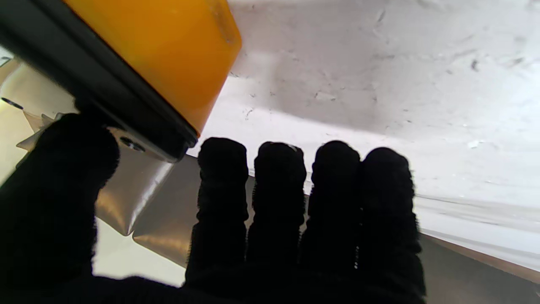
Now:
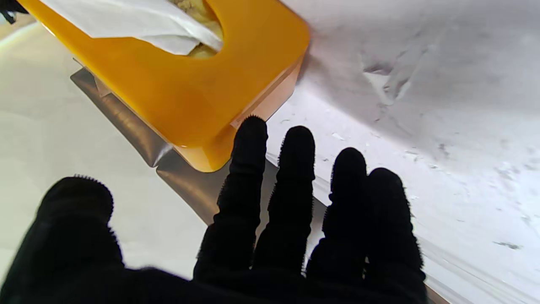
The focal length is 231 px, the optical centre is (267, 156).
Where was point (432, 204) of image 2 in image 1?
[515, 141]
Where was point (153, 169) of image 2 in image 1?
[129, 237]
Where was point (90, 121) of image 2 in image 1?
hidden
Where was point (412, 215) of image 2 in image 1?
[477, 175]
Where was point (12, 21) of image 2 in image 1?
out of view
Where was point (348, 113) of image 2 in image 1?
[326, 39]
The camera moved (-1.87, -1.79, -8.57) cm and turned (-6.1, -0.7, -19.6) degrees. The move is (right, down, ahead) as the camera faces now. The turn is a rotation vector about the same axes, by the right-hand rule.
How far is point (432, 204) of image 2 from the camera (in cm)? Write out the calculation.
In image 1: (515, 141)
Lens distortion: too large to triangulate
Depth by eye ≈ 20.2 cm
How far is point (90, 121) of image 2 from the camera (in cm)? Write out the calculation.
In image 1: hidden, so can't triangulate
Depth by eye ≈ 56.2 cm
